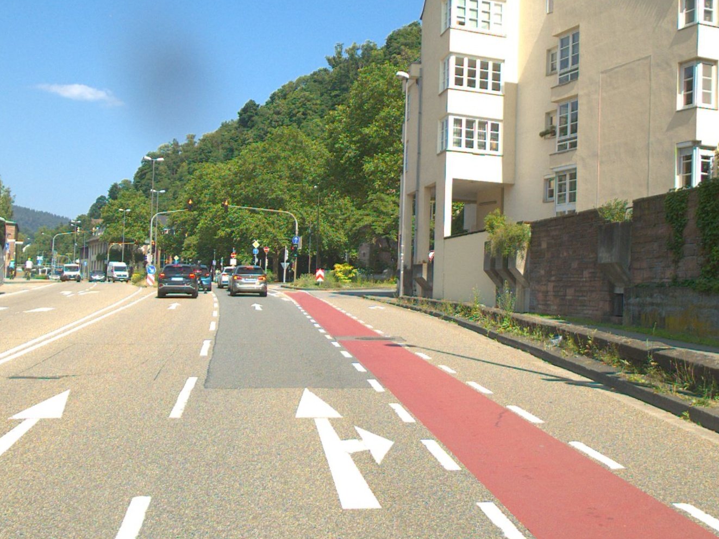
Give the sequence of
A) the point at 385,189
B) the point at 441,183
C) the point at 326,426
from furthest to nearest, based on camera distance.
the point at 385,189, the point at 441,183, the point at 326,426

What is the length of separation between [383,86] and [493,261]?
47194 millimetres

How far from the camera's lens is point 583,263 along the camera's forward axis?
84.6 ft

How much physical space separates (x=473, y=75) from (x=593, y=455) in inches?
1517

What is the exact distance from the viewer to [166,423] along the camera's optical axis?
27.6ft

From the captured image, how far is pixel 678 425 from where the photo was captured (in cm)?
874

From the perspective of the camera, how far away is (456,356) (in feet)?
50.1

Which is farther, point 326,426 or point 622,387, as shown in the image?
point 622,387

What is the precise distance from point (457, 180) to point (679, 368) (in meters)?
30.1

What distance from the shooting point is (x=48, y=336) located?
18211mm

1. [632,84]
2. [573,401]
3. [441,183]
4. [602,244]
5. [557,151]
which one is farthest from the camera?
[441,183]

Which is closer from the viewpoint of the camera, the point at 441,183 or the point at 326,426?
the point at 326,426

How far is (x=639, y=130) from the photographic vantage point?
3232 cm

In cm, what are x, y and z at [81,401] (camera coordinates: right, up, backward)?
(-304, -138, -953)

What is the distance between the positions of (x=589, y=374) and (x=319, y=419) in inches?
213

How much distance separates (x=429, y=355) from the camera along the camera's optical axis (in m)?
15.2

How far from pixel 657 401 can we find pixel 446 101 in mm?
31181

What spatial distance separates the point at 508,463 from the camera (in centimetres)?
690

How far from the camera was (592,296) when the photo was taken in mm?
25193

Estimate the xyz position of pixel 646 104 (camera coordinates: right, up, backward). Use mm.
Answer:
(10371, 5682, -32043)

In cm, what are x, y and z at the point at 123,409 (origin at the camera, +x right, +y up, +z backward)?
(-243, -138, -898)

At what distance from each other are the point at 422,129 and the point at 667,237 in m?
23.9

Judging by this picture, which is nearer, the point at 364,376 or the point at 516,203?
the point at 364,376
